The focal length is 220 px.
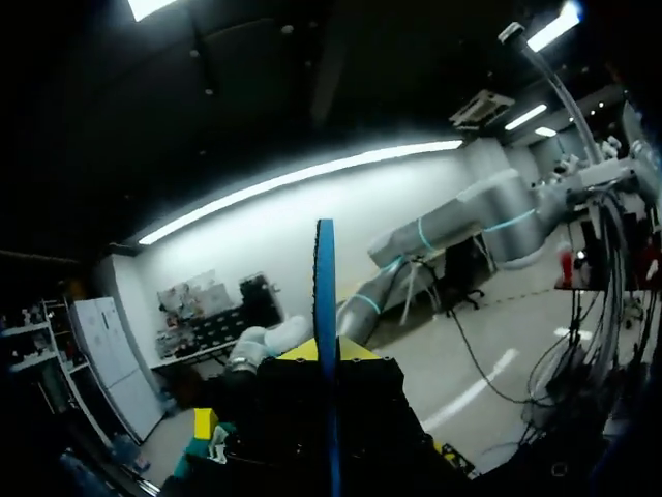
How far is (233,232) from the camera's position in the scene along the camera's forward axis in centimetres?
302.2

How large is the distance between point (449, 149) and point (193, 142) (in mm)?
4872

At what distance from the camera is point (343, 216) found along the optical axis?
3323mm

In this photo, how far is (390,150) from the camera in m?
3.206

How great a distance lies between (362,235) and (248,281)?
179.8 cm

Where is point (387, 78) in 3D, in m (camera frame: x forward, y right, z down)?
(2.351, 0.820, -2.565)

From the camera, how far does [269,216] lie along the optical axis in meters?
3.135

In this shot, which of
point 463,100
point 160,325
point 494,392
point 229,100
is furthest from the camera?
point 160,325

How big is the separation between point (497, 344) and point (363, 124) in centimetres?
366.5

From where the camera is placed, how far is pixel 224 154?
2.780m

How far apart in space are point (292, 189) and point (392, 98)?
7.589 ft

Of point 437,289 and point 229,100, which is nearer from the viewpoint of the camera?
point 229,100

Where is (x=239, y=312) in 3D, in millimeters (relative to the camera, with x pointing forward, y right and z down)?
(2517, -1155, 733)

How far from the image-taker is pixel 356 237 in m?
3.314

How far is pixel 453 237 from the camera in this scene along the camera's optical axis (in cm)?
41.5

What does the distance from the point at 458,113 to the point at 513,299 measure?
2.843 meters

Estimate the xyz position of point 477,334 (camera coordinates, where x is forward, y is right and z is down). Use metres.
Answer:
(1.747, 1.483, 0.822)

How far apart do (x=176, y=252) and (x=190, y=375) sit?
6.666 feet

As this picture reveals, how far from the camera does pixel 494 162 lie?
137.46 inches

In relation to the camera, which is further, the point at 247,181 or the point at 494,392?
the point at 247,181

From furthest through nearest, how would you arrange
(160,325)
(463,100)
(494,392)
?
(160,325), (463,100), (494,392)

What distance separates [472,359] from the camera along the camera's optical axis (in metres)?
1.457

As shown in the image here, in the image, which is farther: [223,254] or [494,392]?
[223,254]
